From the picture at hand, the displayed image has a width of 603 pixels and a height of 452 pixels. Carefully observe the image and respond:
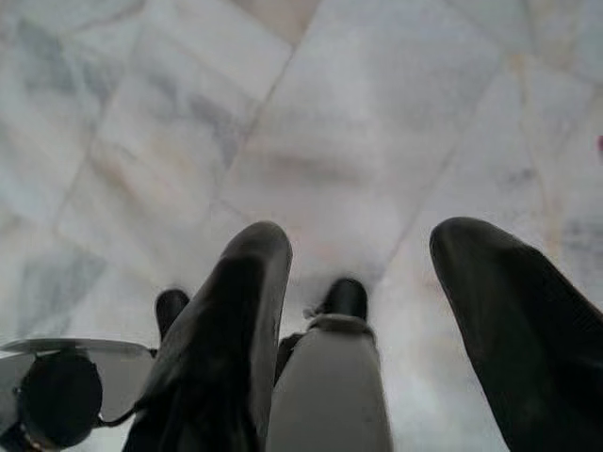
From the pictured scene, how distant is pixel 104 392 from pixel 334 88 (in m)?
0.542

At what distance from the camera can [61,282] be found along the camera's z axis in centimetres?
71.5

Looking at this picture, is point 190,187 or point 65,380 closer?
point 65,380

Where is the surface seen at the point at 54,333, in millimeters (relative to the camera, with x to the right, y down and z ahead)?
(-468, 209, 714)

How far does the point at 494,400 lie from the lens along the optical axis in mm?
75

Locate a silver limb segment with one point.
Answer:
(331, 395)

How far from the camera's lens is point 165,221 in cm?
68.5

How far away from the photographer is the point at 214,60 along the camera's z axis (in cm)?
67.9

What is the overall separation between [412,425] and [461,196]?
14.89 inches

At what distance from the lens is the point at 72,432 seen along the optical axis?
31.4cm

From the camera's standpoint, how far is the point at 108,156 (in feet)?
2.324

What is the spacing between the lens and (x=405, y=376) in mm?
615

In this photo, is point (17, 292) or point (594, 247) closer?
point (594, 247)

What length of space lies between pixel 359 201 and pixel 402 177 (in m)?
0.080

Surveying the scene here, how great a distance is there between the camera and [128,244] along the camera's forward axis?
695mm

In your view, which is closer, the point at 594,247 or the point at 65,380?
the point at 65,380

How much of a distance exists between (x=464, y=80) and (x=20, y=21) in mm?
859

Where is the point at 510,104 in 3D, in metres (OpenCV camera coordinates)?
(0.335, -0.192, 0.607)
